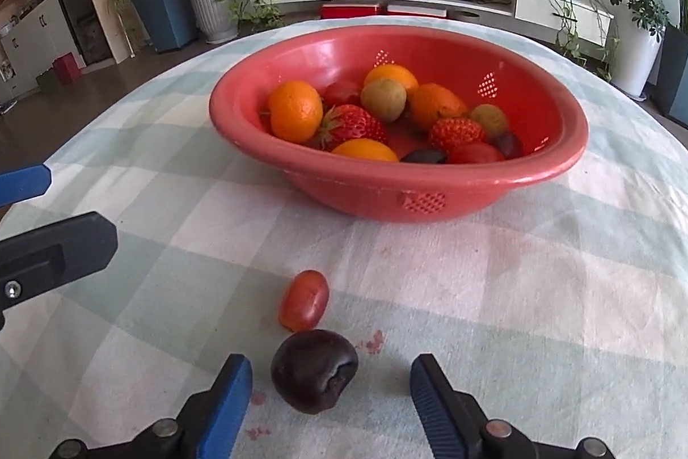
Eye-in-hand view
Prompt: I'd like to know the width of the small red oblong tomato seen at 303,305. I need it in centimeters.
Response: 1.7 centimeters or so.

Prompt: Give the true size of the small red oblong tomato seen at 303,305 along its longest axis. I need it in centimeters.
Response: It comes to about 2.7 centimeters.

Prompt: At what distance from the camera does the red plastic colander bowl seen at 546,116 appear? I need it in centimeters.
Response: About 14.5 centimeters from the camera.

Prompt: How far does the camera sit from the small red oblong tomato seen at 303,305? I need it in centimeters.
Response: It's 13.3 centimeters away.

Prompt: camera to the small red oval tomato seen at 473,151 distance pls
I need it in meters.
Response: I'd say 0.144 meters.

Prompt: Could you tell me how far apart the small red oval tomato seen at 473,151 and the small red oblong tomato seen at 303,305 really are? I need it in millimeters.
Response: approx 103 millimeters

